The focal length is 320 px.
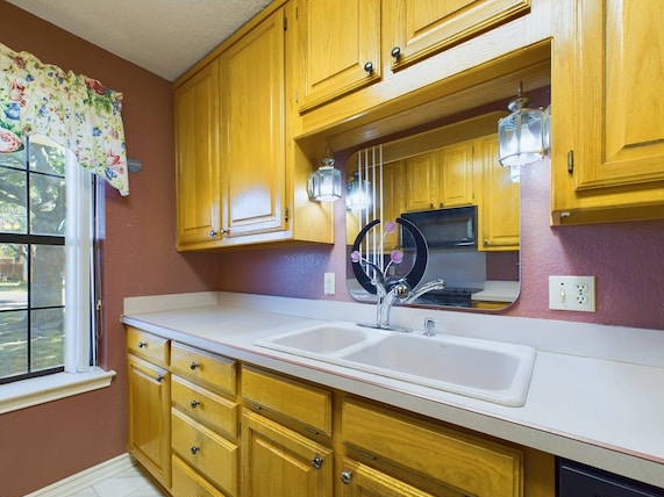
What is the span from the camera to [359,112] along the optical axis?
1.16 metres

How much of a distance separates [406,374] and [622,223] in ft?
2.60

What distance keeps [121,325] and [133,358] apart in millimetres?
209

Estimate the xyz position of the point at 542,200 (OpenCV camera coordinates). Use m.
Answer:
(0.70, -0.16, 1.11)

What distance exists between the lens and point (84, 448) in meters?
1.67

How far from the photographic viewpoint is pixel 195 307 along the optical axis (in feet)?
7.11

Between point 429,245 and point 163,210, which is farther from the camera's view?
point 163,210

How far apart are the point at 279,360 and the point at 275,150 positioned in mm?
924

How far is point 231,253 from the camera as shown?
2273 mm

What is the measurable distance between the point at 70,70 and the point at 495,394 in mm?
2337

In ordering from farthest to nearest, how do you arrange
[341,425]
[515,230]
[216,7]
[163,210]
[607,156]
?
[163,210] → [216,7] → [515,230] → [341,425] → [607,156]

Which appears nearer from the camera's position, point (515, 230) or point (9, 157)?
point (515, 230)

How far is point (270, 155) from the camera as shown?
58.2 inches

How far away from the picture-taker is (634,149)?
72 cm

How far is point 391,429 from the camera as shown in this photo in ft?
2.61

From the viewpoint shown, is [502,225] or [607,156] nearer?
[607,156]

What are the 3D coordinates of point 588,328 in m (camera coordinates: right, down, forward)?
(0.78, 0.24, 1.03)

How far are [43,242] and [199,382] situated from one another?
47.2 inches

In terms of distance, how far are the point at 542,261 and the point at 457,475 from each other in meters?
0.74

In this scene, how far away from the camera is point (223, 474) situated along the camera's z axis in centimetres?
121

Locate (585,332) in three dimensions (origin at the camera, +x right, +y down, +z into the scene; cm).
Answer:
(77, 26, 103)

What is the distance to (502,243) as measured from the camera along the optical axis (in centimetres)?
121

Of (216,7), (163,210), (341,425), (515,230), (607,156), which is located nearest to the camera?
(607,156)
